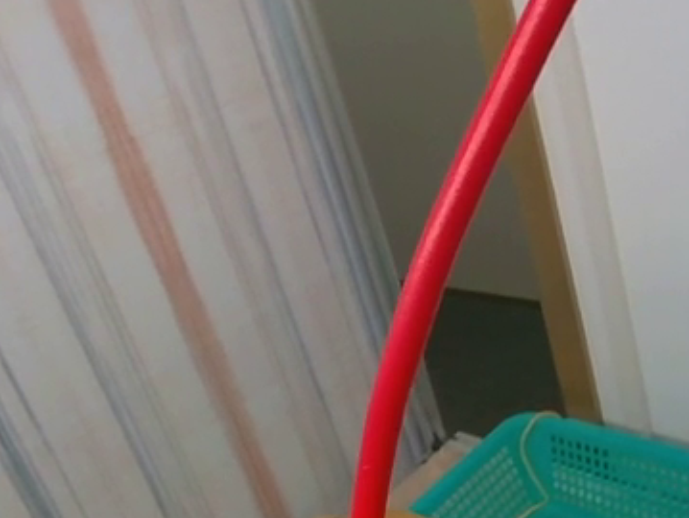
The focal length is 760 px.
Report the depth value at the surface at (210,330).
859 mm

How far would I have to move to get from the surface at (419,444) to the surface at (668,93) in a straight line?
588 mm

Of the surface at (595,288) and the surface at (419,444), which sits deeper in the scene?
the surface at (419,444)

Farther one, the surface at (461,497) or the surface at (321,298)?
the surface at (321,298)

What is the direct line distance between the surface at (321,298) and the surface at (595,288)?
330 mm

depth of the surface at (668,93)
673 mm

